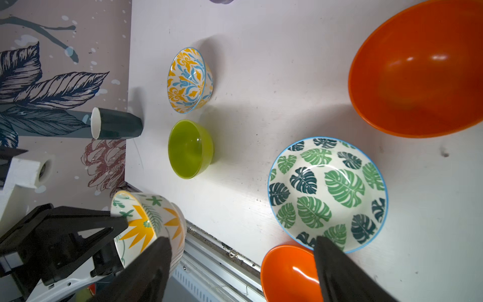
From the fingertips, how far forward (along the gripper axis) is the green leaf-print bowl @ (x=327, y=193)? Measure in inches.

4.5 inches along the approach axis.

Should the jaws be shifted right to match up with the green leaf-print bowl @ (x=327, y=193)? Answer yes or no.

Yes.

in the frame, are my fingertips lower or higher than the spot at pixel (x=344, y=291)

The fingertips are higher in the frame.

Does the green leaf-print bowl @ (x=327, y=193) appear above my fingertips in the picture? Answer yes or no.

Yes.

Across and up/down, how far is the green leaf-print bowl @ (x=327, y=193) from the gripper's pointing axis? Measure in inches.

Shift 4.4 inches to the right and 2.4 inches down.

